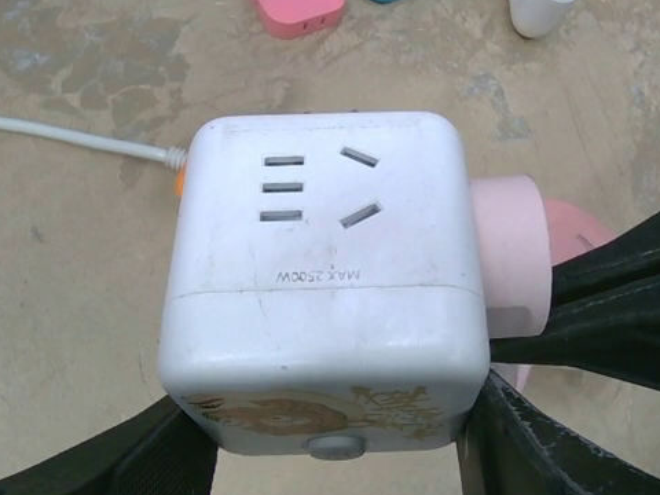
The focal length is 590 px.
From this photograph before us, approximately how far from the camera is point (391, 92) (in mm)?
396

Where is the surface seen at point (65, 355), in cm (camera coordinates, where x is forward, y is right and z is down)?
(31.5, -13.7, 5.6)

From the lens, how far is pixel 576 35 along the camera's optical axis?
438mm

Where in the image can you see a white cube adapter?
(323, 259)

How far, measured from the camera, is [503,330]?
125 millimetres

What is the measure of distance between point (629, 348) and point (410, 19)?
320mm

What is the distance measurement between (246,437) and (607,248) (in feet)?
0.34

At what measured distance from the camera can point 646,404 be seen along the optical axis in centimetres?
35.5

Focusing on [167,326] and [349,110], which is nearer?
[167,326]

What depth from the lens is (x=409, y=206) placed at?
0.11 metres

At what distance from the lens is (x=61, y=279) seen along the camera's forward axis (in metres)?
0.33

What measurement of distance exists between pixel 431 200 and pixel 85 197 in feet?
0.92

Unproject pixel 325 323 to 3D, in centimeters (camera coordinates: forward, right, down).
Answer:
(9.6, -0.1, 1.2)

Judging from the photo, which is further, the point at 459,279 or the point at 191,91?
the point at 191,91

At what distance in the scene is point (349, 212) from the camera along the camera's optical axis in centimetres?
10.7

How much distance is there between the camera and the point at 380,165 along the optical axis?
0.370 feet

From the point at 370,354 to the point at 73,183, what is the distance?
0.30 m

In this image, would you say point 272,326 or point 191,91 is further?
point 191,91
